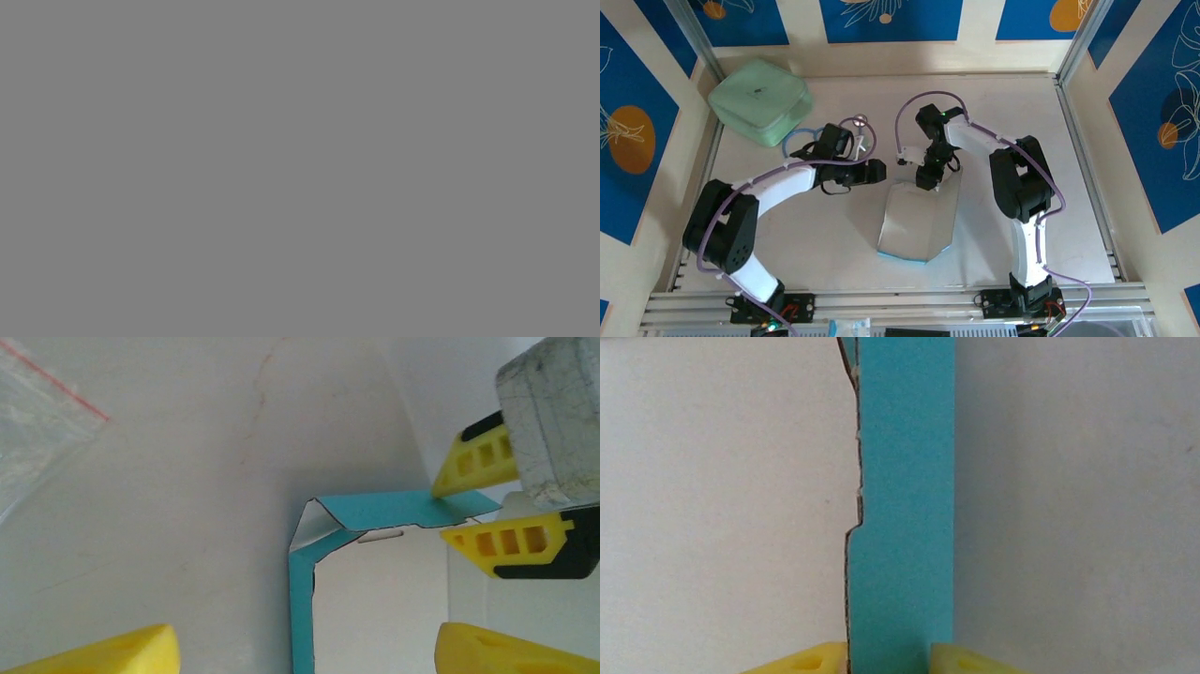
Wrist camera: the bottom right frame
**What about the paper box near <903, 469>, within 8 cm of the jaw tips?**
Yes

